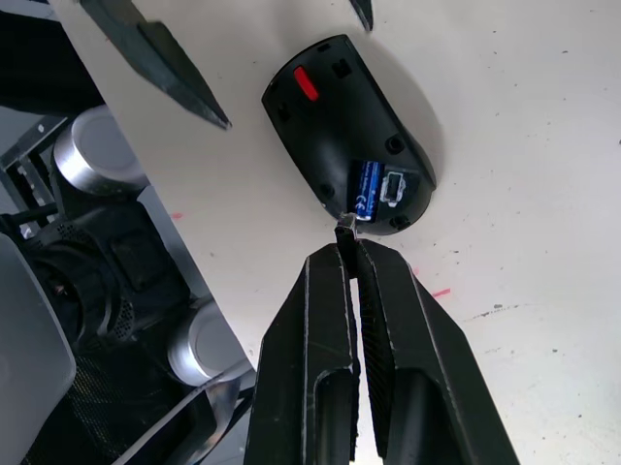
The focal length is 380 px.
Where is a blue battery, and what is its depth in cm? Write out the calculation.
Location: (372, 169)
Edge pixels: (363, 220), (372, 162)
Apparent size = sqrt((372 - 363)**2 + (220 - 162)**2) = 59 px
Physical size ~ 3.2 cm
Distance from the camera = focal length * physical size / apparent size = 380 * 3.2 / 59 = 20.6 cm
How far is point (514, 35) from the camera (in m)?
0.179
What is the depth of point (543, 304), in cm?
20.6
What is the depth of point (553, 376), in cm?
21.3
